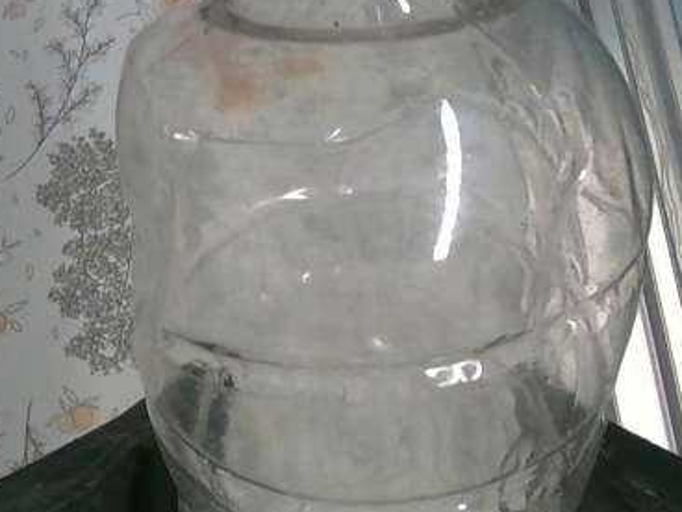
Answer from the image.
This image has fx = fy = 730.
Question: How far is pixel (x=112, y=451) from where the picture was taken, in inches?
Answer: Close to 3.8 in.

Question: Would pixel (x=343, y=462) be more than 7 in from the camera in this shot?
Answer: no

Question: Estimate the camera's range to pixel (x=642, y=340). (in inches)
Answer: That's 12.9 in.

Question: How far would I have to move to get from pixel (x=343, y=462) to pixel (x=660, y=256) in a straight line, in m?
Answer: 0.295 m

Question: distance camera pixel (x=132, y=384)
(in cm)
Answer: 33.1 cm from the camera.

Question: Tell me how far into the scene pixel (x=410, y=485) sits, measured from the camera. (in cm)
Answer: Maybe 8.6 cm.

